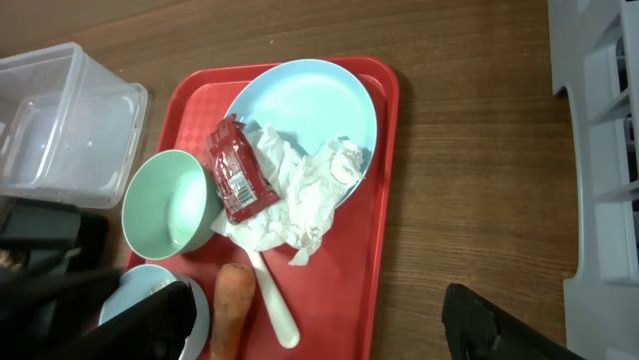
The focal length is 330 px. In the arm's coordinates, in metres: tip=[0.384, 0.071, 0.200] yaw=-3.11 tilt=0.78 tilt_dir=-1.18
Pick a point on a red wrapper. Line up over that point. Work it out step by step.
Red wrapper: pixel (247, 194)
Spot straight below the gripper: (397, 284)
Error right in the picture ≈ -0.133 m
Error up in the picture ≈ 0.082 m
Picture right, in the arm's axes = (cos(yaw), sin(yaw)) = (cos(-3.11), sin(-3.11)) = (-1.000, -0.032)
Picture up, in the arm's axes = (-sin(yaw), cos(yaw)) = (0.032, -1.000)
Move = error right × picture right + error up × picture up = -0.133 × (-1.000, -0.032) + 0.082 × (0.032, -1.000) = (0.136, -0.078) m
Goal = tip + move = (0.384, 0.071) + (0.136, -0.078) = (0.520, -0.007) m
Length of the move = √(0.136² + (-0.078)²) = 0.157 m
Lined up before moving (within 0.02 m)? 0.157 ≥ 0.02, so no
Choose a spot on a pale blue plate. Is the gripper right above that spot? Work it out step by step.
Pale blue plate: pixel (307, 98)
Spot straight below the gripper: (397, 284)
Error right in the picture ≈ -0.084 m
Error up in the picture ≈ 0.197 m
Picture right, in the arm's axes = (cos(yaw), sin(yaw)) = (cos(-3.11), sin(-3.11)) = (-1.000, -0.032)
Picture up, in the arm's axes = (-sin(yaw), cos(yaw)) = (0.032, -1.000)
Move = error right × picture right + error up × picture up = -0.084 × (-1.000, -0.032) + 0.197 × (0.032, -1.000) = (0.090, -0.194) m
Goal = tip + move = (0.384, 0.071) + (0.090, -0.194) = (0.474, -0.123) m
Length of the move = √(0.090² + (-0.194)²) = 0.214 m
Lined up (within 0.02 m)? 0.214 ≥ 0.02, so no
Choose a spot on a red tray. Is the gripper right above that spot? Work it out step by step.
Red tray: pixel (326, 288)
Spot straight below the gripper: (397, 284)
Error right in the picture ≈ -0.064 m
Error up in the picture ≈ -0.005 m
Picture right, in the arm's axes = (cos(yaw), sin(yaw)) = (cos(-3.11), sin(-3.11)) = (-1.000, -0.032)
Picture up, in the arm's axes = (-sin(yaw), cos(yaw)) = (0.032, -1.000)
Move = error right × picture right + error up × picture up = -0.064 × (-1.000, -0.032) + (-0.005) × (0.032, -1.000) = (0.064, 0.007) m
Goal = tip + move = (0.384, 0.071) + (0.064, 0.007) = (0.448, 0.078) m
Length of the move = √(0.064² + 0.007²) = 0.064 m
Lined up (within 0.02 m)? 0.064 ≥ 0.02, so no
